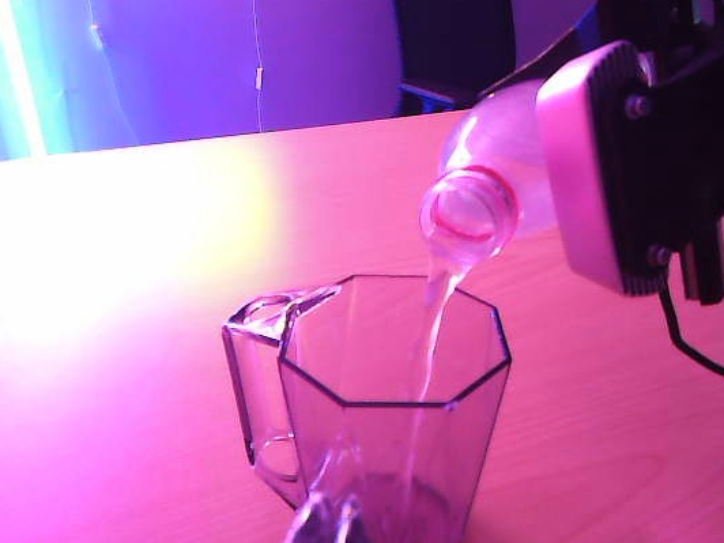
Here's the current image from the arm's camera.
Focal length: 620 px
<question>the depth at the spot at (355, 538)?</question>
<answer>Somewhere near 85 millimetres.</answer>
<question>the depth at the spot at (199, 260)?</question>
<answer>Somewhere near 477 millimetres.</answer>
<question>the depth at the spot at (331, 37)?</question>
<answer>Somewhere near 1975 millimetres.</answer>
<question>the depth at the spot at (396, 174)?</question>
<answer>Somewhere near 633 millimetres.</answer>
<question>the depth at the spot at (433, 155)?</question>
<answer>Somewhere near 683 millimetres.</answer>
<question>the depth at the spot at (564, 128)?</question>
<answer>Somewhere near 194 millimetres.</answer>
